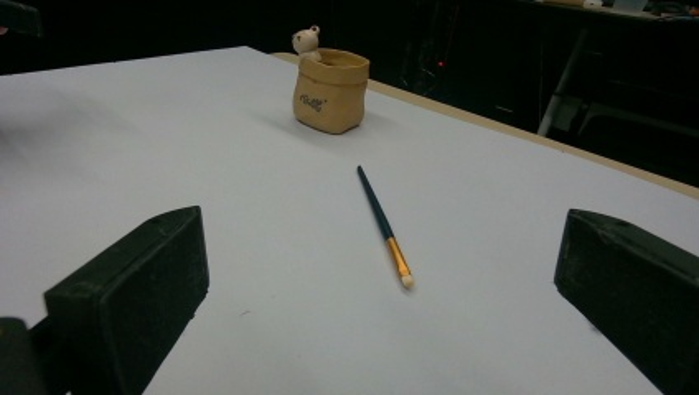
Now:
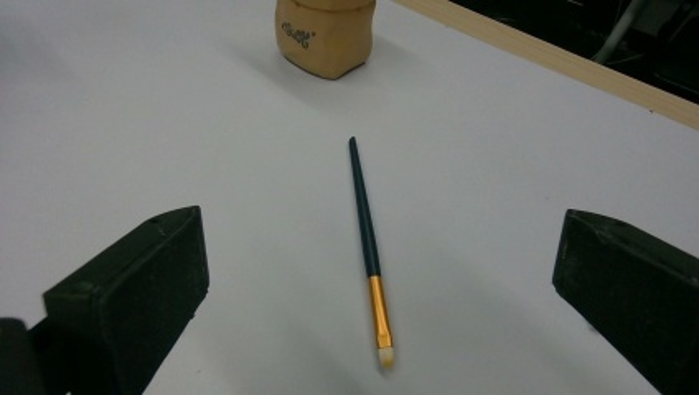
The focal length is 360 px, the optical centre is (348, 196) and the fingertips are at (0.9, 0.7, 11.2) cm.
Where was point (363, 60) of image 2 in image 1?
[358, 122]
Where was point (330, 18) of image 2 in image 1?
[337, 90]
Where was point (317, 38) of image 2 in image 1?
[328, 104]
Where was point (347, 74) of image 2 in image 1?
[348, 131]
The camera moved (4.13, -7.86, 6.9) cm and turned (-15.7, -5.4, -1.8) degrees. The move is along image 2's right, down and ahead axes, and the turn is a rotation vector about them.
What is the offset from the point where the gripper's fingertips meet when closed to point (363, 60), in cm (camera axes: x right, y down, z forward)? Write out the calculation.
Same point in image 1: (358, 122)
Lens distortion: small
Without the rotation = (358, 122) rotated by (15.7, 5.4, 1.8) degrees = (399, 10)
Disparity in y = 10 - 60 = -50 px
Pixels from centre = 10 - 196 = -186 px
Depth = (focal length * move down - pixels from centre * move ahead) / disparity = (360 * (-7.86) - (-186) * 6.9) / (-50) = (-2829.6 - (-1283.4)) / (-50) = -1546.2 / (-50) = 30.9 cm
Right of the camera ≈ 1.3 cm
Down from the camera ≈ -11.9 cm
Offset = (right, down, depth) - fingertips = (1.3, -11.9, 30.9) - (0.9, 0.7, 11.2) = (0.4, -12.6, 19.7) cm
Would the fingertips close on that exact spot? no
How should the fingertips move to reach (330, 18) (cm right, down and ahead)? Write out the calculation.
Same point in image 1: (337, 90)
Lens distortion: small
Without the rotation = (337, 90) rotated by (15.7, 5.4, 1.8) degrees = (377, -30)
Disparity in y = -30 - 18 = -48 px
Pixels from centre = -30 - 196 = -226 px
Depth = (focal length * move down - pixels from centre * move ahead) / disparity = (360 * (-7.86) - (-226) * 6.9) / (-48) = (-2829.6 - (-1559.4)) / (-48) = -1270.2 / (-48) = 26.5 cm
Right of the camera = (x - centre x) * depth / focal length = (330 - 348) * 26.5 / 360 = -1.3 cm
Down from the camera = (y - centre y) * depth / focal length = (18 - 196) * 26.5 / 360 = -13.1 cm
Offset = (right, down, depth) - fingertips = (-1.3, -13.1, 26.5) - (0.9, 0.7, 11.2) = (-2.2, -13.8, 15.3) cm
Would the fingertips close on that exact spot? no
